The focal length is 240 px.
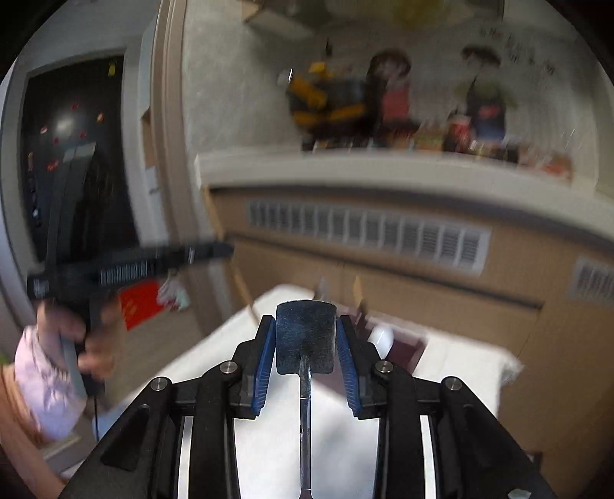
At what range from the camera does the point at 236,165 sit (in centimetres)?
57.0

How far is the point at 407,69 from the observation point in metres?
0.65

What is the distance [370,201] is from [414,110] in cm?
63.8

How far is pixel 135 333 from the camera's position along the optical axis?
1207 mm

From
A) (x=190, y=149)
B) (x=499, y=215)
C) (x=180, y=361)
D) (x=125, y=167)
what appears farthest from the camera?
(x=125, y=167)

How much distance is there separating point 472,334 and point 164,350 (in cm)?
140.3

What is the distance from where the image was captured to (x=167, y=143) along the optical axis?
1.864ft

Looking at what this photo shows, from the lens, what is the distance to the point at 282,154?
91.2cm

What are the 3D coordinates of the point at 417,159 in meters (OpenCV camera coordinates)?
(0.175, -0.157, 0.315)

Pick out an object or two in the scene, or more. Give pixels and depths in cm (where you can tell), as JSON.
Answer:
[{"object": "dark doorway", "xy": [83, 90]}, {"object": "metal spatula", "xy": [306, 338], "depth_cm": 11.9}, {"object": "white spoon", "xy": [382, 338], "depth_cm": 30.5}, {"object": "maroon utensil holder", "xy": [407, 346], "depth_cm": 29.3}]

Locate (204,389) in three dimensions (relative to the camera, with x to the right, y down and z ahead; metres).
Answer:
(-0.035, 0.044, 0.067)

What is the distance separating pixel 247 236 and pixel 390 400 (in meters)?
0.67

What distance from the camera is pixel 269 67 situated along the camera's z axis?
0.78 metres

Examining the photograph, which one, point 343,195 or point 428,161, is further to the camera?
point 343,195

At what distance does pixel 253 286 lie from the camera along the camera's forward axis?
77.8 cm

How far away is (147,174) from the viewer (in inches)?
58.42

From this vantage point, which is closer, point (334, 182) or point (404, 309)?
point (334, 182)

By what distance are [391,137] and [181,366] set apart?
1.03m
